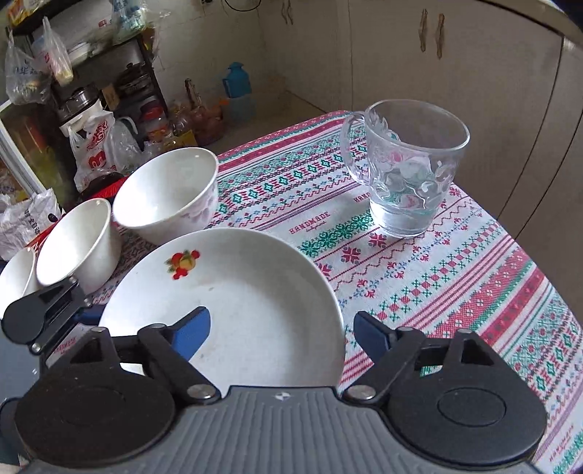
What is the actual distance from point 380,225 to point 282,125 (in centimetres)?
135.2

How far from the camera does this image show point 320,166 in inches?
11.49

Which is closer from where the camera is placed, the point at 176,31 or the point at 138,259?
the point at 138,259

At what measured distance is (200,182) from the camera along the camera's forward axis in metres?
0.261

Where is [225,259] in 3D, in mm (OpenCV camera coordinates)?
(-44, 7, 206)

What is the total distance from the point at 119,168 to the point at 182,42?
85.5 cm

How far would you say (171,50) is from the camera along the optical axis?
114.9cm

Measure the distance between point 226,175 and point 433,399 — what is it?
11.95 inches

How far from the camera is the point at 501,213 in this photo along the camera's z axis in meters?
0.599

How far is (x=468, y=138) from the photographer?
0.141 m

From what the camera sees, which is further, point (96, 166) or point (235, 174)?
point (96, 166)

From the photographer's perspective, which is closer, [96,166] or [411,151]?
[411,151]

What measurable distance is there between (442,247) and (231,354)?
19.5 centimetres

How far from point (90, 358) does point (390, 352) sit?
0.315 feet

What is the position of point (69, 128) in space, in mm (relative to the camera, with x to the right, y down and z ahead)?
(-986, -562, 874)

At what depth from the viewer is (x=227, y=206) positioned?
27.6cm

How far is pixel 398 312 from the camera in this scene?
0.182 meters

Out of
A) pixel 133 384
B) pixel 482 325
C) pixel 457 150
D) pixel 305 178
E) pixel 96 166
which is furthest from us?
pixel 96 166

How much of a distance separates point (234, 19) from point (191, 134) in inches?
32.82

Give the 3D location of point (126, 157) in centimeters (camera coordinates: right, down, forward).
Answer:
(-69.4, -41.3, 101.6)

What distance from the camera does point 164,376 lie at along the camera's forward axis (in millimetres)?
62

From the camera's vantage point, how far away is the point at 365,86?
34.60 inches

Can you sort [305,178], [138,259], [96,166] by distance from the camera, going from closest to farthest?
[138,259], [305,178], [96,166]
